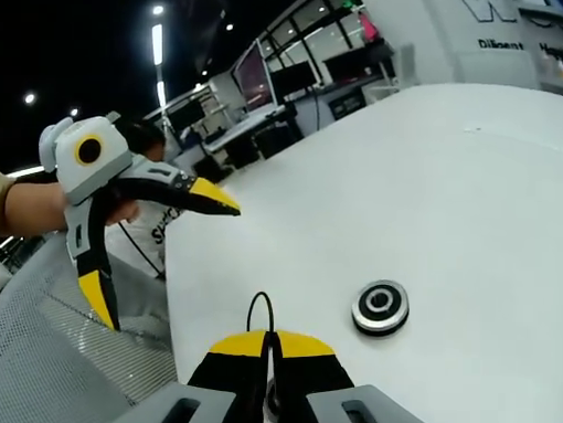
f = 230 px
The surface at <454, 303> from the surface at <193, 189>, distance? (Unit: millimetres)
227 mm

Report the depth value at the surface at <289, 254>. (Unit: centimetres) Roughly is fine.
26 cm

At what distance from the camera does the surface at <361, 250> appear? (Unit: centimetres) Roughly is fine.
22 cm

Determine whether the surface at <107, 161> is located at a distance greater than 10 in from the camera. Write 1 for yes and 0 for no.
0

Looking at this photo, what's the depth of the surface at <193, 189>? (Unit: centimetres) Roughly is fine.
19 cm

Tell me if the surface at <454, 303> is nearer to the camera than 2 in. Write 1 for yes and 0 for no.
0

